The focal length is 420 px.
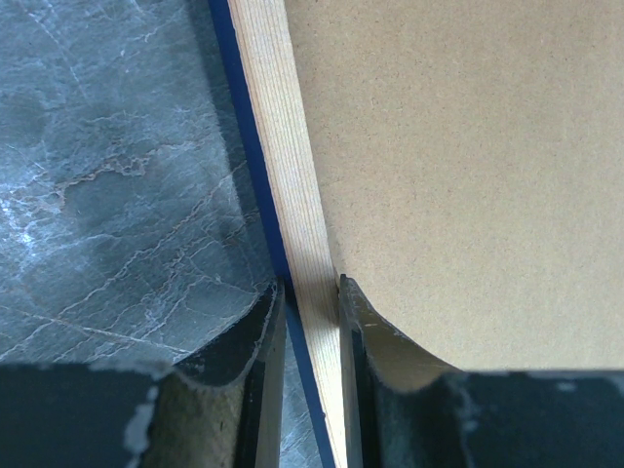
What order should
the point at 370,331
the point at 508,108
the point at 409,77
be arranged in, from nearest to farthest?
the point at 370,331 → the point at 409,77 → the point at 508,108

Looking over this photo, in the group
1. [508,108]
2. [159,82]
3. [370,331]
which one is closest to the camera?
[370,331]

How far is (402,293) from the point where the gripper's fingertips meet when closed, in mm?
45

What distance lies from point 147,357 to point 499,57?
17.0cm

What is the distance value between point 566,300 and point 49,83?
251 mm

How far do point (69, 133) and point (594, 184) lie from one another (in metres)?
0.229

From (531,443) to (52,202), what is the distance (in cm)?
12.5

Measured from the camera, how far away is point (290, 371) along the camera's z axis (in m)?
0.072

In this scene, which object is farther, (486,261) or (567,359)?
(567,359)

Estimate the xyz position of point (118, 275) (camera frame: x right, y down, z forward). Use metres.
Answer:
(-0.059, 0.013, 0.129)

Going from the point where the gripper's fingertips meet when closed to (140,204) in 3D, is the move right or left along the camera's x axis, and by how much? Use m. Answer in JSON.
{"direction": "left", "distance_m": 0.052}

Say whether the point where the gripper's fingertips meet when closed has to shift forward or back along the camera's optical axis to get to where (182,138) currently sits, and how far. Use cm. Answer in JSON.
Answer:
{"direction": "back", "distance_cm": 2.3}

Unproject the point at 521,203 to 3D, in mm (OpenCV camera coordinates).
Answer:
(96, -14, 191)

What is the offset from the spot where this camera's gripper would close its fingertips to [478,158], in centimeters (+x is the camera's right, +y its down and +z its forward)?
(6.8, -5.0, 2.3)

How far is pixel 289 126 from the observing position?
0.124 meters

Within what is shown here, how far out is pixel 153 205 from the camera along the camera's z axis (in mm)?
128

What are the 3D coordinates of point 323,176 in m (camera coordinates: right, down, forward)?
(0.004, -0.020, 0.145)

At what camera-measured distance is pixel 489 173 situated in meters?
0.178

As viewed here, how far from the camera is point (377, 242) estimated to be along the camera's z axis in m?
0.163

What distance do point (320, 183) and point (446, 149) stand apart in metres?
0.056

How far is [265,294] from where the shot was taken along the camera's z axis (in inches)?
4.95

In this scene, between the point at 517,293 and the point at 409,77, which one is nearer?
the point at 409,77

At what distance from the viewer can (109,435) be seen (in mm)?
31

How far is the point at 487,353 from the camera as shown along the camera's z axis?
211 millimetres

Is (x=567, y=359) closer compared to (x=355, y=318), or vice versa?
(x=355, y=318)

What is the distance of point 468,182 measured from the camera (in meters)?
0.174

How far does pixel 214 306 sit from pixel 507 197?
13.4 centimetres
